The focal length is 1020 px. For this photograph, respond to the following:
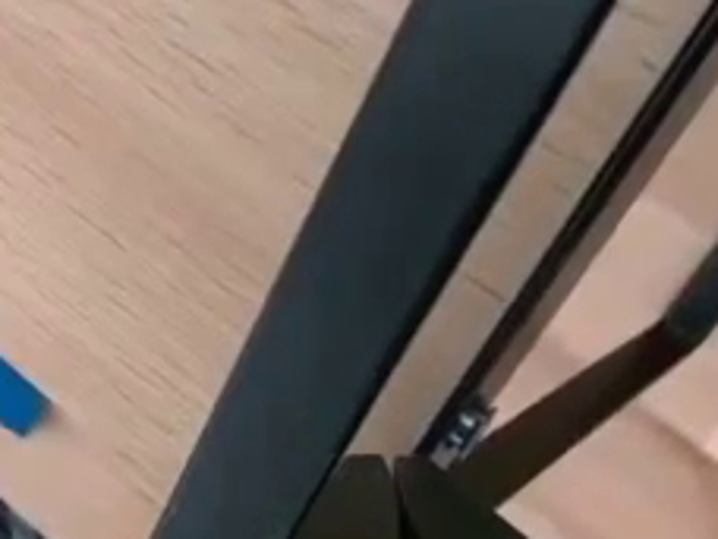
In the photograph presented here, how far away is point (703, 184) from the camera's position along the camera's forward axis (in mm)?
236

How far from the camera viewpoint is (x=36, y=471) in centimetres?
38.2

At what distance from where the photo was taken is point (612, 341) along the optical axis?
0.257 m

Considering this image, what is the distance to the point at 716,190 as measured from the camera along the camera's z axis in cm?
23.5

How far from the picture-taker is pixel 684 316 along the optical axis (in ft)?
0.810

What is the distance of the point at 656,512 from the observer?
0.265 m

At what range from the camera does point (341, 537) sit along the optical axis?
8.3 cm

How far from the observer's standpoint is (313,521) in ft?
0.282

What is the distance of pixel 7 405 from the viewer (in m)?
0.371
